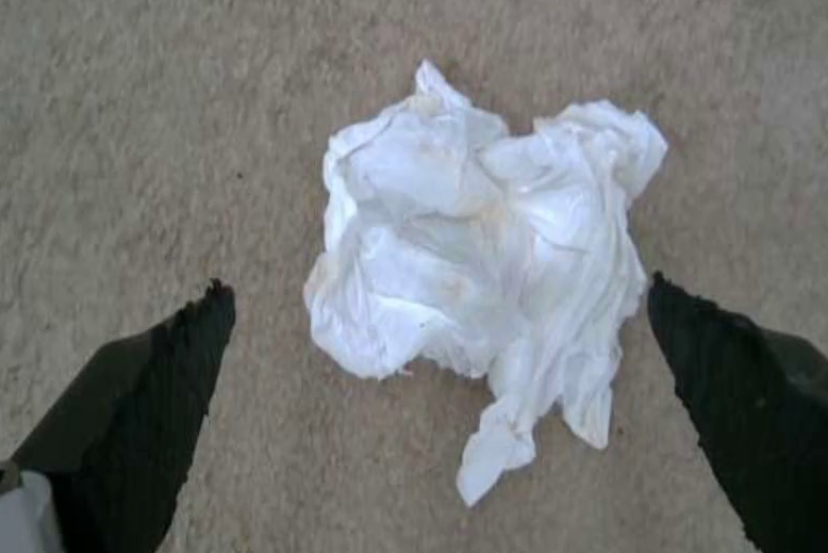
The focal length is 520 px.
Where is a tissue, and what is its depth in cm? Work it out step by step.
Position in the image: (479, 261)
Edge pixels: (321, 254), (622, 322)
Size in pixels = sqrt((622 - 321)**2 + (322 - 254)**2) = 309 px
Actual size ~ 9.5 cm
Distance from the camera = focal length * actual size / size in pixels = 520 * 9.5 / 309 = 16.0 cm
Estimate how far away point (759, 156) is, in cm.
18.3
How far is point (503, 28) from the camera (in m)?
0.20
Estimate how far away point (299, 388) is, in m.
0.17
